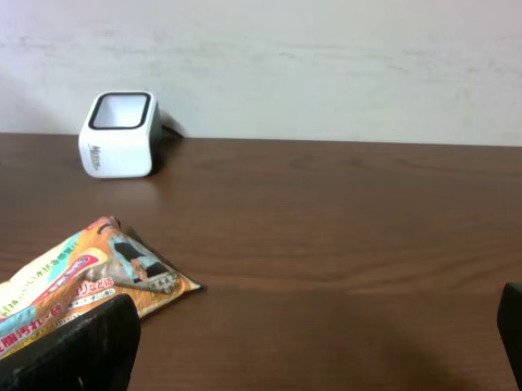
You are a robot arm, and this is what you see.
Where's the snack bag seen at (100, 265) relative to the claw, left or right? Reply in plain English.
The snack bag seen at (100, 265) is positioned to the gripper's left.

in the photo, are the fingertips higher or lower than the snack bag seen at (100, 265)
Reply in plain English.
The fingertips are lower in the photo.

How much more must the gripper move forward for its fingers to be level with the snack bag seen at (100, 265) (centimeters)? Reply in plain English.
The forward offset of the snack bag seen at (100, 265) from the gripper's fingertips along the approach axis is 15.8 cm.

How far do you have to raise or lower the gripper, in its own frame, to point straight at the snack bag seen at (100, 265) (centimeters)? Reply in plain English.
The up/down move of the end effector in its own frame that lines it up with the snack bag seen at (100, 265) is 9.7 cm down.

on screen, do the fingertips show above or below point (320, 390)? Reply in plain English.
In the photo, the fingertips are above point (320, 390).

